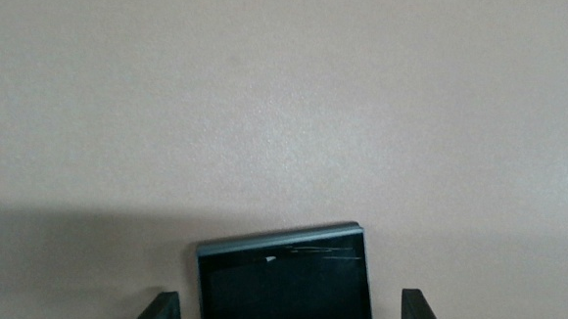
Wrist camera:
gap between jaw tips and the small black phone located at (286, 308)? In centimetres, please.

Straight-line range from the fingertips to the small black phone located at (286, 308): 0.5 centimetres.

